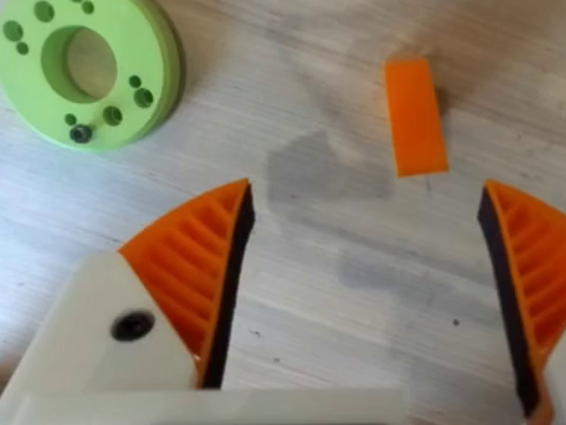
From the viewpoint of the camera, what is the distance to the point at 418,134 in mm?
200

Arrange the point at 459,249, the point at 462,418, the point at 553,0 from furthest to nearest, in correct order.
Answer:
the point at 462,418
the point at 459,249
the point at 553,0

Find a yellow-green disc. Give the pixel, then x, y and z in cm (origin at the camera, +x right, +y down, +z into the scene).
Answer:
[88,62], at (-10.1, -8.0, 29.7)

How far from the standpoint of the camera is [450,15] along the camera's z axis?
0.25m

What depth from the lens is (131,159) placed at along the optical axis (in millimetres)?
312

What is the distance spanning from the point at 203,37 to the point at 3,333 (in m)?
0.23

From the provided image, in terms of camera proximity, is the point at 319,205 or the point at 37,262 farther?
the point at 37,262

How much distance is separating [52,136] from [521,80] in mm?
242

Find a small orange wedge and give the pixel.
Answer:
(415, 116)

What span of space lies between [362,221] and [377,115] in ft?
0.20

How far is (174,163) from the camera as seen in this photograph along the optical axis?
30.8cm

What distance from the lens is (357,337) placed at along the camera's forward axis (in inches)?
12.66

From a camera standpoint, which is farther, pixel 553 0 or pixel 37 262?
pixel 37 262

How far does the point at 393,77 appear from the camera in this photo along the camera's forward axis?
9.52 inches

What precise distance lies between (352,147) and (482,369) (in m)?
0.16

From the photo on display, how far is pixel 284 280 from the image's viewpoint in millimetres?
318

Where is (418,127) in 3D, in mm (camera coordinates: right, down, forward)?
(52, -33, 203)

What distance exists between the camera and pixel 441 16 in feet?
0.84

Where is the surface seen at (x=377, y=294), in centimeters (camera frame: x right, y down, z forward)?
(5.5, 4.8, 31.0)
